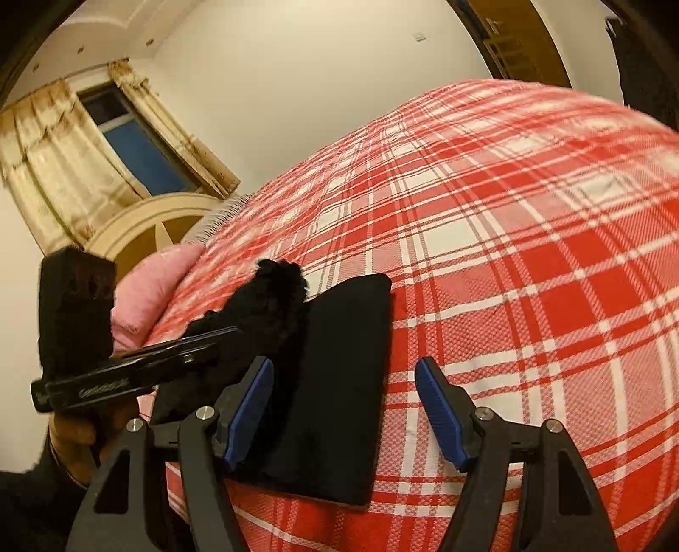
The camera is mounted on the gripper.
Which is at a greater distance from the camera, the spot at column 373, row 482 or the pants seen at column 335, row 382?
Answer:
pants seen at column 335, row 382
Estimate how far the pants seen at column 335, row 382 lies from the spot at column 373, row 482 in the physical scene. Use inches. Digits only.
Answer:
2.9
which is nearer, the spot at column 181, row 313 or the spot at column 248, row 136
Answer:
spot at column 181, row 313
From the camera, how far is the spot at column 312, row 513 (inches)? Digits only.
Answer:
4.4
